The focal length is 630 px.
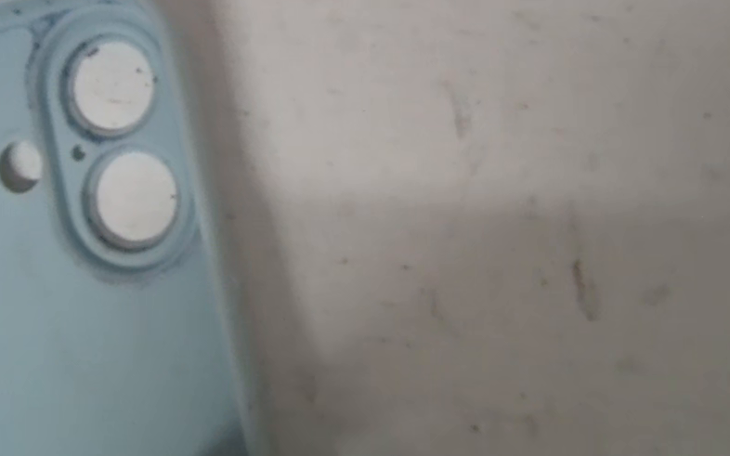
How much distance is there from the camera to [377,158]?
0.330 feet

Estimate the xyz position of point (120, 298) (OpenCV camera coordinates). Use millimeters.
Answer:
(-40, 11, 100)

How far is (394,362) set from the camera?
10.2 cm

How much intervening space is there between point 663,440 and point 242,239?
7.1 cm

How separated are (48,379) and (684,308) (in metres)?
0.101

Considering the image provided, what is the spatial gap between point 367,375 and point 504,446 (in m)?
0.023

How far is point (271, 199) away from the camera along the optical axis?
0.329 ft

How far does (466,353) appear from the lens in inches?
4.02

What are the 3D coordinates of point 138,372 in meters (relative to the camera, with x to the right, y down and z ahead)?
(-0.037, 0.022, 0.101)

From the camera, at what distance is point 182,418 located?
0.102 m

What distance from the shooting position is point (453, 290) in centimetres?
10.2

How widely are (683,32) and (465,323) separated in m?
0.055

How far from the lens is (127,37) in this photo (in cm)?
9.9

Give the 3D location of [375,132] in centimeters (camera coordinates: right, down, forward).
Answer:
(0.1, -1.5, 10.0)

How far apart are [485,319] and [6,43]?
89 millimetres

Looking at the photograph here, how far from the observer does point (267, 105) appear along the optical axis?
3.93 inches

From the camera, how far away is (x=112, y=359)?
0.101 m
